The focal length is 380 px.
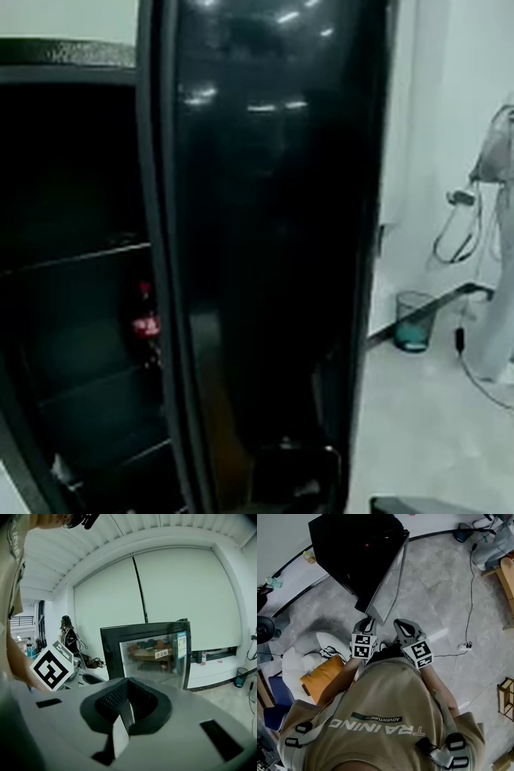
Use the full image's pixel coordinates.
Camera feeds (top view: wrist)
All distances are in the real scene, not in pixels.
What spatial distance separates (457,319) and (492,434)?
105.3cm

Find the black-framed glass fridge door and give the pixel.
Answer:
(274,108)

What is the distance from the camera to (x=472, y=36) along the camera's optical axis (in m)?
1.719

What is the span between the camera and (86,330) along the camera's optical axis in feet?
2.061

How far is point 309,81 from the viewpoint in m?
0.087

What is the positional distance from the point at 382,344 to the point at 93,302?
5.079 ft

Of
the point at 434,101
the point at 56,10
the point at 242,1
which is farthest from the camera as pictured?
the point at 434,101

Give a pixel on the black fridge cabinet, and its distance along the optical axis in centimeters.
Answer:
[36, 284], 56.8 centimeters

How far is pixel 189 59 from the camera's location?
84 millimetres

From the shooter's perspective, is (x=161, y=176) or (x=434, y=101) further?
(x=434, y=101)

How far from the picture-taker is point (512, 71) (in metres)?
2.102

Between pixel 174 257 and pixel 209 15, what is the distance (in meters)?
0.056

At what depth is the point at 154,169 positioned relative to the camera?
9.1 centimetres

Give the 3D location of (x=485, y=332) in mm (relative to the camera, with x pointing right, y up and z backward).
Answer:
(1014, -323, -1468)

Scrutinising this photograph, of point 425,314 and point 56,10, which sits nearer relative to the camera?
point 56,10

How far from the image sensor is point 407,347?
1766mm

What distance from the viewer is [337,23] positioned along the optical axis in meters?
0.083

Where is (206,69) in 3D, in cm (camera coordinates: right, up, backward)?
(-1.2, 4.2, -8.5)

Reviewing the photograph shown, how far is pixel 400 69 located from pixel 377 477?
1773 millimetres
